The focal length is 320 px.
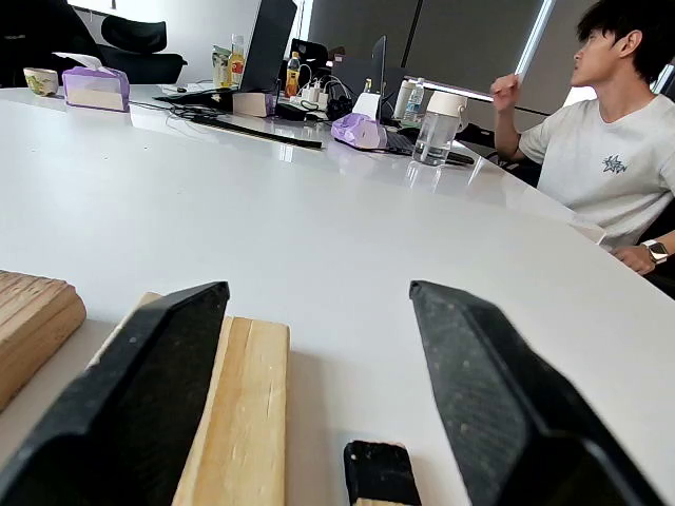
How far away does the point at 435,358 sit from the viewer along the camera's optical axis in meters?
0.084

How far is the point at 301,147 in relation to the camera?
662 mm

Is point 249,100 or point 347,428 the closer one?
point 347,428

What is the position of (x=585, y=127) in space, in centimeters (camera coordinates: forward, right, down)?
(86.5, 68.7, -39.1)

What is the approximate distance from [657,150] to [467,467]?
109.3 cm

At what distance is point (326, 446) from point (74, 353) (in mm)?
124

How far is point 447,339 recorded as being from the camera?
0.248 feet

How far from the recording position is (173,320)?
68 mm

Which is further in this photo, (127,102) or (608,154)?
(608,154)

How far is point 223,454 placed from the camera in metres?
0.107

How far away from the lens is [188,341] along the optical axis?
74mm

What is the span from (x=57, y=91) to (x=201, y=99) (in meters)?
0.300

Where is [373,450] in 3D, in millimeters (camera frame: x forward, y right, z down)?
(128, 17, 72)

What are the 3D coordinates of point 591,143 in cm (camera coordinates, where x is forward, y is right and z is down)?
(85.1, 69.0, -33.9)

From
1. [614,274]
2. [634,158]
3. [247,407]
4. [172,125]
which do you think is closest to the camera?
[247,407]

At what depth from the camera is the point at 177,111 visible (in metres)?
0.701

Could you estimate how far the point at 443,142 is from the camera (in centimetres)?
72.4

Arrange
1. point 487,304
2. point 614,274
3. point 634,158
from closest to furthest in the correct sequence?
point 487,304, point 614,274, point 634,158

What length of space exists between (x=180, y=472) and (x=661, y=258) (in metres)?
1.084

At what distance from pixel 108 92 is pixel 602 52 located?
1.141 m

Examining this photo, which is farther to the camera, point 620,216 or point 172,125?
point 620,216

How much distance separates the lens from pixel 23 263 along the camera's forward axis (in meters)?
0.192

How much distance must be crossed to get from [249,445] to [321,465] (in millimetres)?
34
